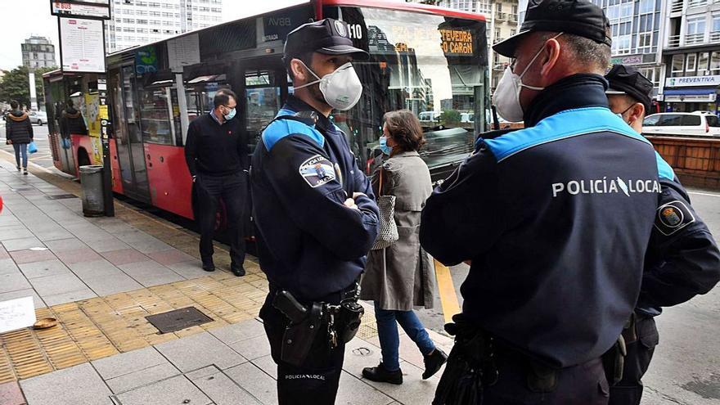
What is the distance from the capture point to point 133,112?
9523mm

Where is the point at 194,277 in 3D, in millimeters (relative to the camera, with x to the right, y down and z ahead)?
(-1876, 852, 6070)

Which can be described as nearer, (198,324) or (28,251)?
(198,324)

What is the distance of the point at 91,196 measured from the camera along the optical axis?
30.1ft

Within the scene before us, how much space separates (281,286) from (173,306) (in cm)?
330

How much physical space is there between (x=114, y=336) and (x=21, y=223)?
561 centimetres

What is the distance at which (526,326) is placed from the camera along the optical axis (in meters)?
1.59

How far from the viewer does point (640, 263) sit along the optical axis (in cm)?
165

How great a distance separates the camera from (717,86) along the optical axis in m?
38.8

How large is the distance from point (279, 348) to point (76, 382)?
7.07ft

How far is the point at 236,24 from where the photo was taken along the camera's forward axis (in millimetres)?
6629

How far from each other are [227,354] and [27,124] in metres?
13.9

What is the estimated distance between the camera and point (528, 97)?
1815 mm

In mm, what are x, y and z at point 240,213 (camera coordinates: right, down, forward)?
(-1440, 129, 6484)

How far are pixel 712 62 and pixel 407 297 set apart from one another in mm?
47501

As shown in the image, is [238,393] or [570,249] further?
[238,393]

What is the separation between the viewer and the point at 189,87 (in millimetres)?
7598

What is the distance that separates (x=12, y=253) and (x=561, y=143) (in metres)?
7.47

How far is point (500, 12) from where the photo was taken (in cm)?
6988

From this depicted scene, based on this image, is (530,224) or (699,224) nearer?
(530,224)

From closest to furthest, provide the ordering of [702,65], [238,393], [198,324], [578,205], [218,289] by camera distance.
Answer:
[578,205] < [238,393] < [198,324] < [218,289] < [702,65]

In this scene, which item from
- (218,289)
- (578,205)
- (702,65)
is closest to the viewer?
(578,205)

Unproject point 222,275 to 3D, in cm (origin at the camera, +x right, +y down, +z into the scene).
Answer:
(-158, 84, 619)
